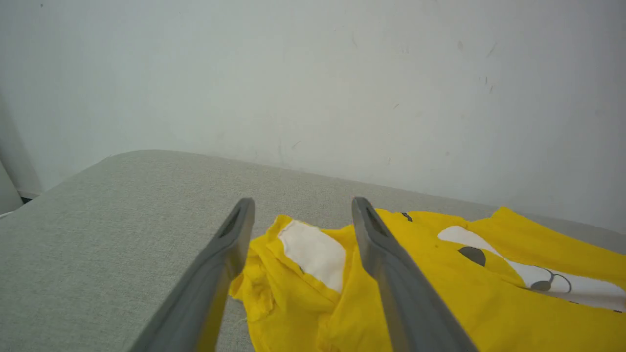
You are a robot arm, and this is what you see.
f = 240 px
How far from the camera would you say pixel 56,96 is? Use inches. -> That's 22.6in.
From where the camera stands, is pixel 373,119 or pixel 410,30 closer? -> It's pixel 410,30.
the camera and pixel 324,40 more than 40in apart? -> No.
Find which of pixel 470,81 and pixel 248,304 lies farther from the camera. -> That would be pixel 470,81.
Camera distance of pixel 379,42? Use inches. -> About 18.4in.
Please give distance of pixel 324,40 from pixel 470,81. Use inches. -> They're about 12.2in apart.
